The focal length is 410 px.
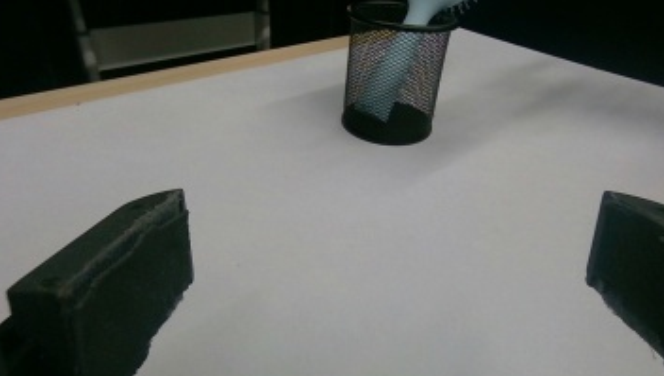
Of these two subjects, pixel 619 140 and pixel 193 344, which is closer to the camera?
pixel 193 344

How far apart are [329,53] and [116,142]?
0.306 meters

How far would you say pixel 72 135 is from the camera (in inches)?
13.00

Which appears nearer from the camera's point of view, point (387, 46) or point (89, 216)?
point (89, 216)

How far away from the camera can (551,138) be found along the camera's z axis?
0.383 meters

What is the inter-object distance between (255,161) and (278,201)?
2.08 inches

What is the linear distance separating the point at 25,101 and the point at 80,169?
0.188 metres

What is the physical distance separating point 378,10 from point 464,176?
0.535 ft

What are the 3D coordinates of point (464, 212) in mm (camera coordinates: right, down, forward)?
(92, 17, 280)

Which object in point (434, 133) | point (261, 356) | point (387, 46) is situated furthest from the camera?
point (434, 133)

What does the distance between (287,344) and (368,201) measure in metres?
0.121

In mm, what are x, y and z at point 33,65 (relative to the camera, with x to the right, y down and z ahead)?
(-928, -382, 1303)

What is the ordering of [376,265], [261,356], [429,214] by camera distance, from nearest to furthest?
[261,356]
[376,265]
[429,214]

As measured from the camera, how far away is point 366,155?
333 mm

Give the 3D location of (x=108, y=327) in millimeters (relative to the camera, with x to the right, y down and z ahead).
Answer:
(-34, 21, 64)

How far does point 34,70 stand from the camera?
131.2 cm

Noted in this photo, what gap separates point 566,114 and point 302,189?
0.324 metres

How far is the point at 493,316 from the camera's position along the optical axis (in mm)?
211

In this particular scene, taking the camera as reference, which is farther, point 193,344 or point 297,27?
point 297,27

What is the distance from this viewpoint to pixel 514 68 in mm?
548

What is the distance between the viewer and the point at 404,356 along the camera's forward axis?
0.189m

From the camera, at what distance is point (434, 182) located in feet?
1.008

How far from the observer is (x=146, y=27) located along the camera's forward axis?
64.85 inches
